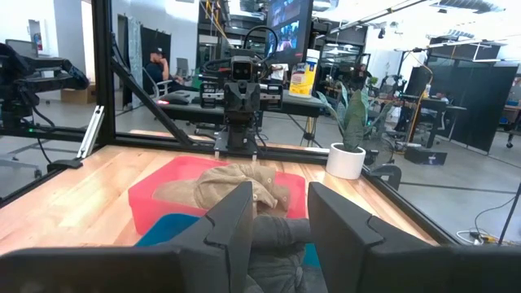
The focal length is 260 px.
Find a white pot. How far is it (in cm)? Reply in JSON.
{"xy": [344, 166], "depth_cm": 70.1}
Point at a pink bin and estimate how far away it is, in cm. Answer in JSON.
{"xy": [185, 168], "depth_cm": 53.3}
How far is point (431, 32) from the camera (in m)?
4.562
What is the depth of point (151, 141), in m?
0.762
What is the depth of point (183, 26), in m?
4.875
